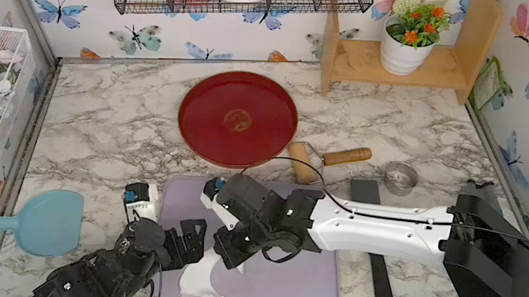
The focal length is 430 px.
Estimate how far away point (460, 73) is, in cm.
110.0
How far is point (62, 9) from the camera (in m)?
1.144
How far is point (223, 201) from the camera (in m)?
0.657
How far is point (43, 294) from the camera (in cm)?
53.6
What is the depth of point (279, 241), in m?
0.607
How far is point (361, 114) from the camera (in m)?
1.122
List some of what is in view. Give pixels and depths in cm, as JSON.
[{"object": "orange flower plant", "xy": [419, 24], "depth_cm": 99.6}, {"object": "wooden shelf", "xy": [454, 67], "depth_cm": 112.1}, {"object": "teal plastic scoop", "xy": [48, 222], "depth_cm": 93.4}, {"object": "white ribbed flower pot", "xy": [397, 59], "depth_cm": 105.0}, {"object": "red round tray", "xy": [236, 119], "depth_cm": 110.2}, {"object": "pink artificial flower stem", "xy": [1, 64], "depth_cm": 77.7}]
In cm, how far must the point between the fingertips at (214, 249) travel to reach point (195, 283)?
8.6
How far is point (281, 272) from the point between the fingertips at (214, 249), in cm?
15.0
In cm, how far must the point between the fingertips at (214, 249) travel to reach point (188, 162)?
25.5
